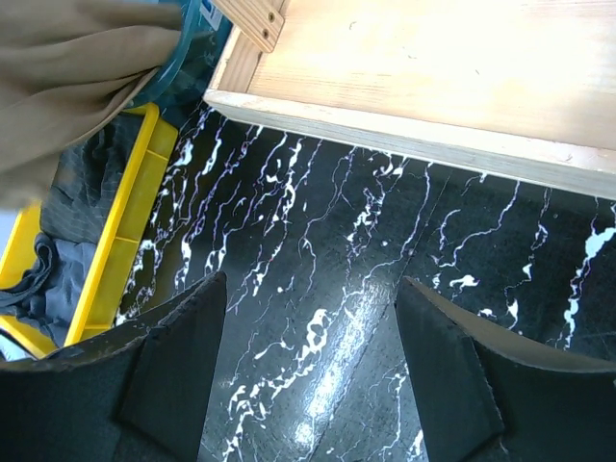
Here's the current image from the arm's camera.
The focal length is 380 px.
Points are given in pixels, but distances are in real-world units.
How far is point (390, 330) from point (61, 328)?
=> 47.4 centimetres
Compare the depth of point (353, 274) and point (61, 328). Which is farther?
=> Point (61, 328)
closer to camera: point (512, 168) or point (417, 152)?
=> Point (512, 168)
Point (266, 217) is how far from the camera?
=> 44.3 centimetres
